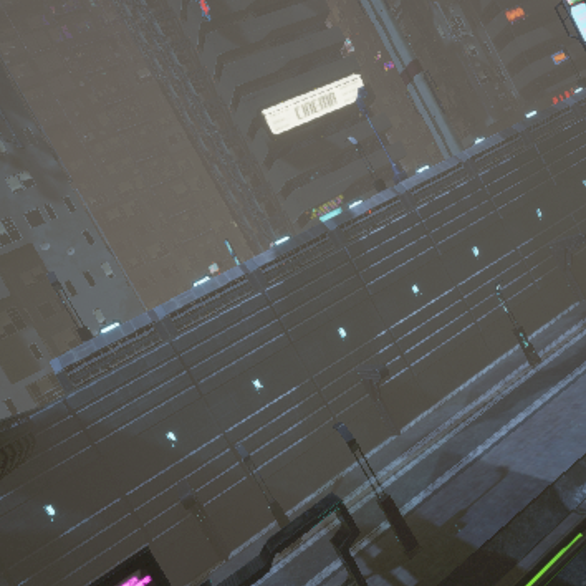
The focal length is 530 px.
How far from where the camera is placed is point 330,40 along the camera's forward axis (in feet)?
160

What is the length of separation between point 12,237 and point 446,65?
42.7 metres

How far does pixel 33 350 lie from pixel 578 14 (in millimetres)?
43243

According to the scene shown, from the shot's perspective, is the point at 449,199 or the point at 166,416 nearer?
the point at 166,416

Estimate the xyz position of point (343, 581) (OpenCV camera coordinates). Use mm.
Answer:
(2080, 11463, 20840)

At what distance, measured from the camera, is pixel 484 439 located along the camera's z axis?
25.4m

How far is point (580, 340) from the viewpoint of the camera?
30.5m

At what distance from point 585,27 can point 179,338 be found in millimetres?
27227

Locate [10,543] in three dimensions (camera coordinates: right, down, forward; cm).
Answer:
(-1377, 1242, 2782)

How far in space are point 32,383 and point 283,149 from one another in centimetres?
2773

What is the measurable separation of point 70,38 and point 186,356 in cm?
5674

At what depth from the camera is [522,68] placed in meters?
53.4

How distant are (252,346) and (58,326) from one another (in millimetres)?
23010

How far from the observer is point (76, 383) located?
98.0 feet

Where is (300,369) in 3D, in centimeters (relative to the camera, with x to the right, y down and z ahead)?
(59, 470, 3241)

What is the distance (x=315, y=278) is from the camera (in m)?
33.4

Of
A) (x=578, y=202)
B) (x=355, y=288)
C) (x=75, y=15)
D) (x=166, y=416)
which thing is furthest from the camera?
(x=75, y=15)

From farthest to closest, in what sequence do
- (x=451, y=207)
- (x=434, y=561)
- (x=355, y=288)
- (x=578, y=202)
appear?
(x=578, y=202) > (x=451, y=207) > (x=355, y=288) > (x=434, y=561)

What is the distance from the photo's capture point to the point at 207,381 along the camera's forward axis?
101ft

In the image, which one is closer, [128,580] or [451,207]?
[128,580]

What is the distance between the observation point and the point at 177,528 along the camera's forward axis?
2945cm

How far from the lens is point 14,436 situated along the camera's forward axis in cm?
2490

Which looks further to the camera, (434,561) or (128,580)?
(434,561)
